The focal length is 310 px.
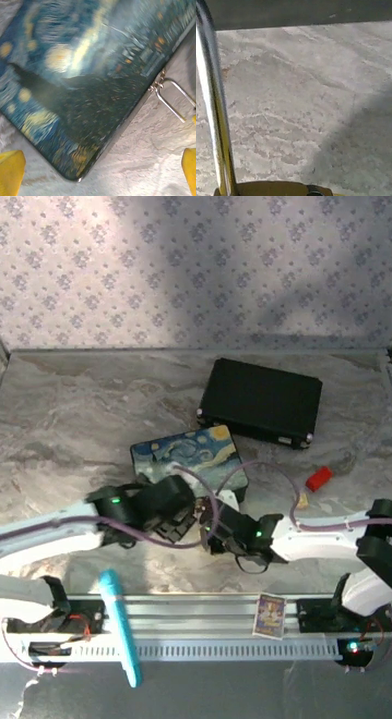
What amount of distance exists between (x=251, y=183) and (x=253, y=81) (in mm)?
38

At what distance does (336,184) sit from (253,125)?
3.2 centimetres

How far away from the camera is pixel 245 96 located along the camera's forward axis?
10.6 centimetres

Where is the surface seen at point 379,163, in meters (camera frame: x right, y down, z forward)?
(0.025, 0.020, 0.096)

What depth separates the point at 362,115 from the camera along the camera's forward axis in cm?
9.7

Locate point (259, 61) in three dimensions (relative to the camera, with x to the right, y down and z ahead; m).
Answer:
(-0.012, -0.012, 0.106)

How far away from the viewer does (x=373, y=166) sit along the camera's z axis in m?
0.10

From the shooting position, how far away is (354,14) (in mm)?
94

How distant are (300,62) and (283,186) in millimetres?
41

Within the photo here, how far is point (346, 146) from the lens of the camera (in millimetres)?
98

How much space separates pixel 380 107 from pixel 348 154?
0.02 metres

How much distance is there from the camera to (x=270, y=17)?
0.316 ft

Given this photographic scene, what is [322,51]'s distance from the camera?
101mm

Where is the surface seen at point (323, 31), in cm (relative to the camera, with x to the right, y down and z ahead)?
(0.9, -2.1, 10.2)

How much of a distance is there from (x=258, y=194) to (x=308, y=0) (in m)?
0.05

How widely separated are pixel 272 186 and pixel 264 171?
24 mm

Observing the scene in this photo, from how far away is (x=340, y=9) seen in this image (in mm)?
91

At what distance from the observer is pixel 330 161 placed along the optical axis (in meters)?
0.10
